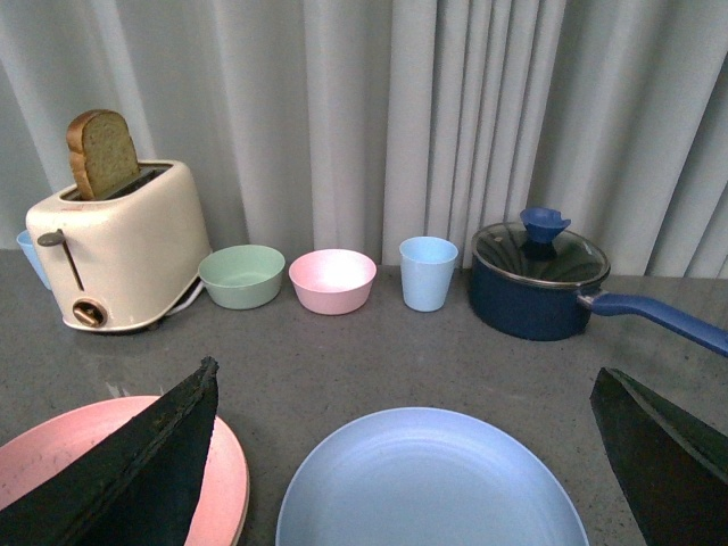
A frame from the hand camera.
Is the pink plate @ (43, 449) most distant from the right or left edge of the photo?
right
If you covered the half of the photo that does show the part of the pink plate @ (43, 449), which half would stay visible, right or left?
right
